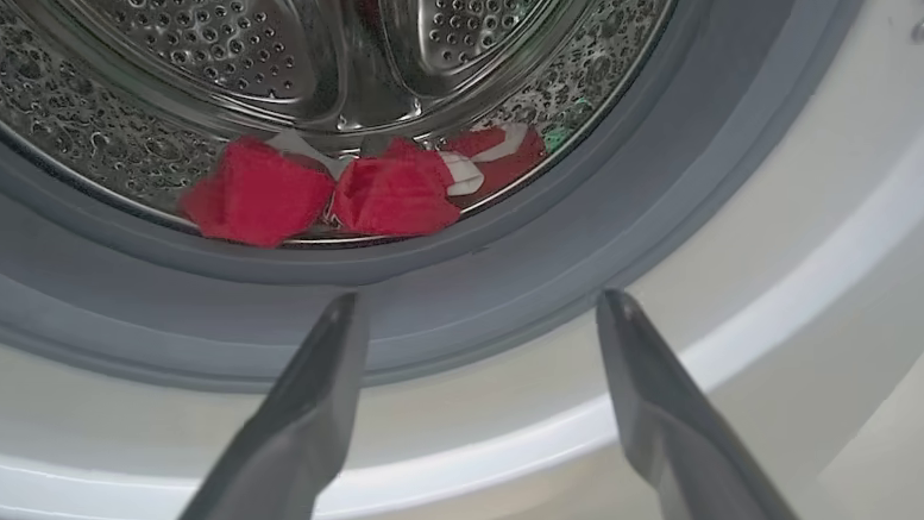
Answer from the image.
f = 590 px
Is the red fabric at (258, 202) more than 7 centimetres in width? Yes or no? no
how far away is the red fabric at (258, 202) from the camera in this shot Depth: 23.9 centimetres.
Kindly provide the distance between the red fabric at (258, 202) and the washing machine at (808, 0). Best guess: 20.4 centimetres.
what depth is the washing machine at (808, 0) at 16.0 centimetres.
